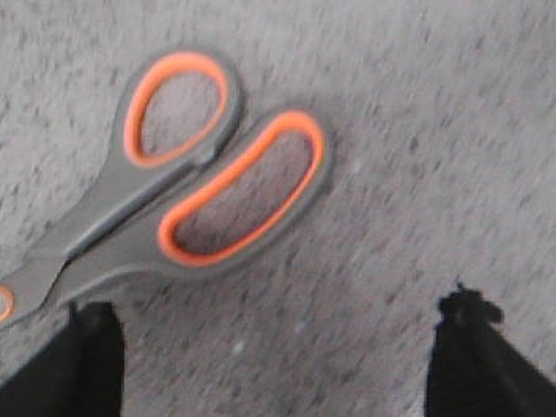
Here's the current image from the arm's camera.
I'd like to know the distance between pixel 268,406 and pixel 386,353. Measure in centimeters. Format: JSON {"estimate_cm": 4.1}
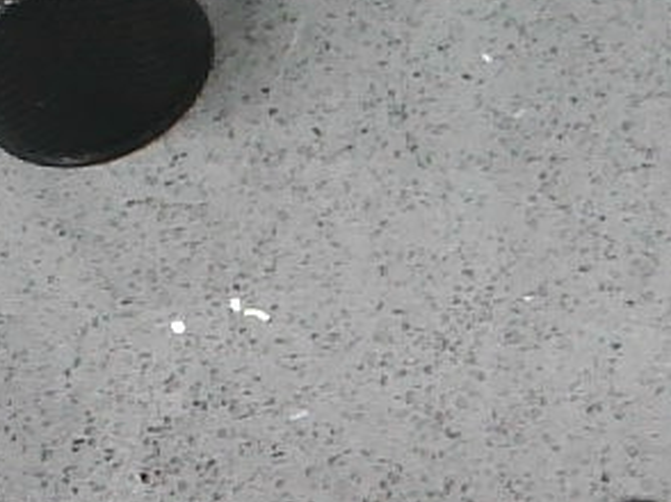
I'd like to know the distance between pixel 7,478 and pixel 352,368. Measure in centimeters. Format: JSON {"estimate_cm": 9.9}
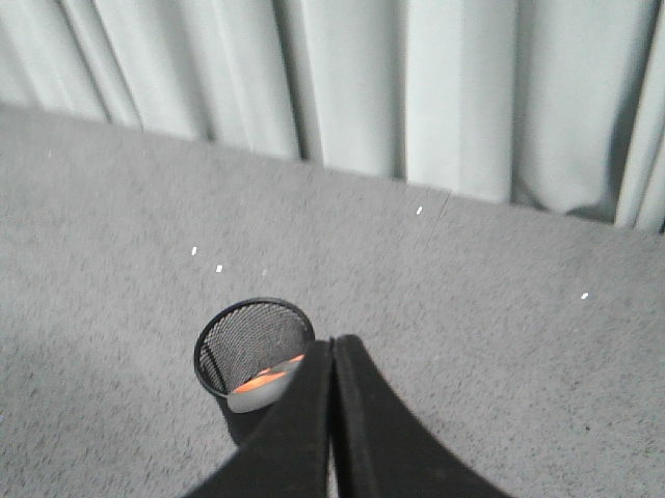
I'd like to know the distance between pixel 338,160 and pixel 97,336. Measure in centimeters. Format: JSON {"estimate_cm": 36.4}
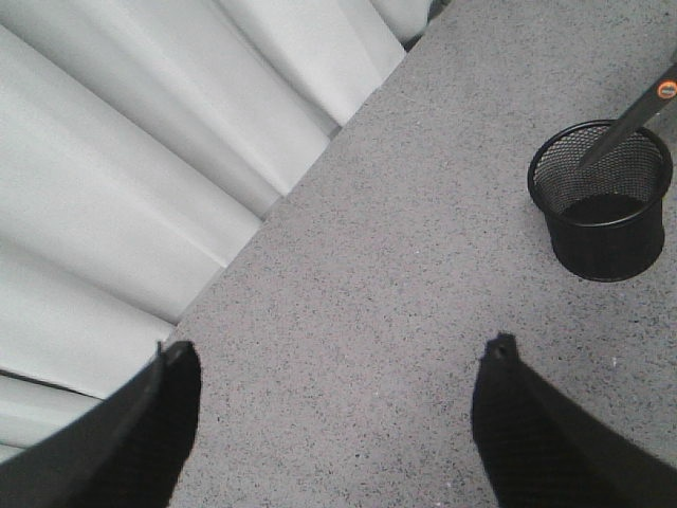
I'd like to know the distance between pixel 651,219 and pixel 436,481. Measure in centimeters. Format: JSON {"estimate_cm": 24.3}
